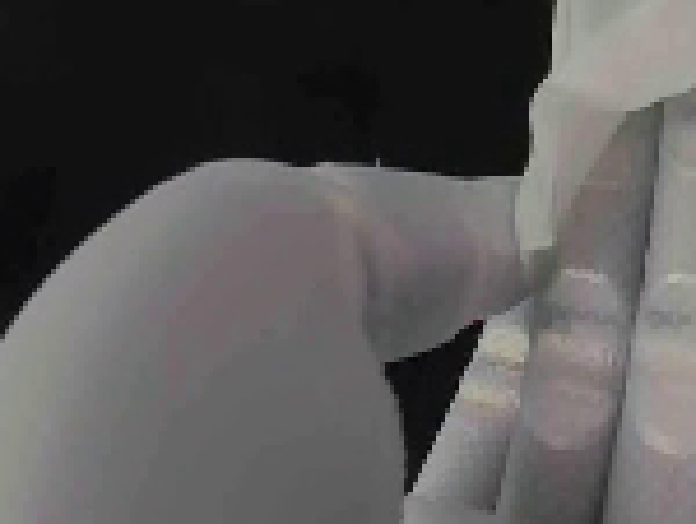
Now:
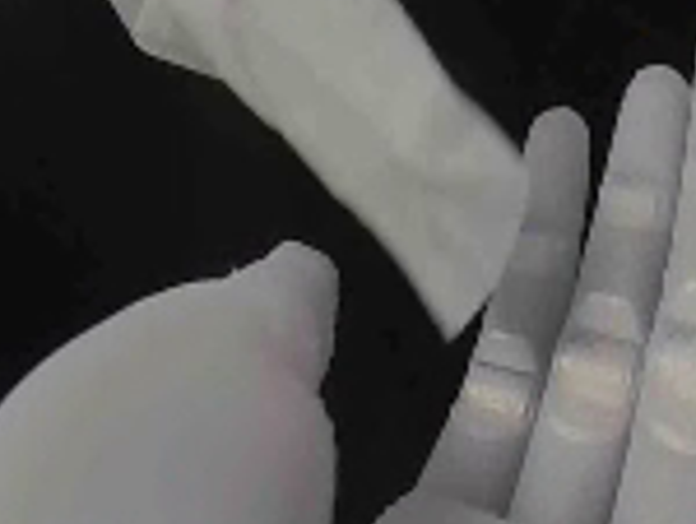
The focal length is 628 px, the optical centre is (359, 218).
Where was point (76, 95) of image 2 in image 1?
[89, 93]
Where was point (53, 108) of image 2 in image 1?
[69, 113]
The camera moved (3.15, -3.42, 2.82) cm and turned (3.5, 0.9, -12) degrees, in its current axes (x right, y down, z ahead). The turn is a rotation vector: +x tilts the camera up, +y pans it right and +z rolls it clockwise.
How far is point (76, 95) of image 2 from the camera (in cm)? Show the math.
In image 1: (89, 93)
Lens distortion: too large to triangulate
Estimated depth: about 88.1 cm
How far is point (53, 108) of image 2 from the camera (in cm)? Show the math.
In image 1: (69, 113)
Lens distortion: too large to triangulate
Estimated depth: about 87.4 cm
